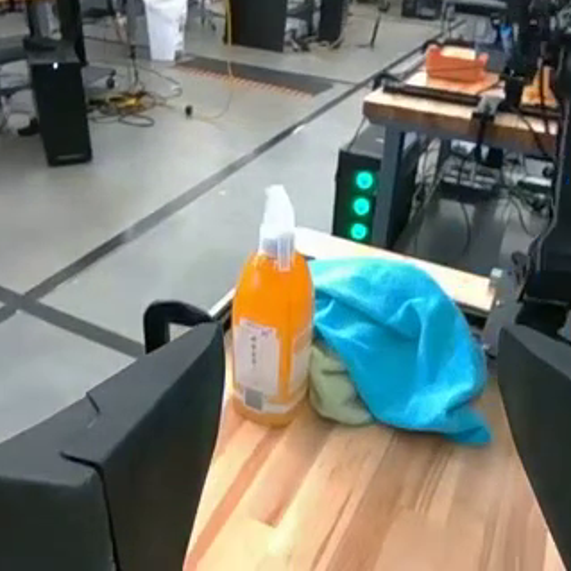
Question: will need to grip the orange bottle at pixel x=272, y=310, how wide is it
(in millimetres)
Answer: Roughly 76 mm.

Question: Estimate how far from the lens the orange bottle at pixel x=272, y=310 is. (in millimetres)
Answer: Looks like 547 mm.

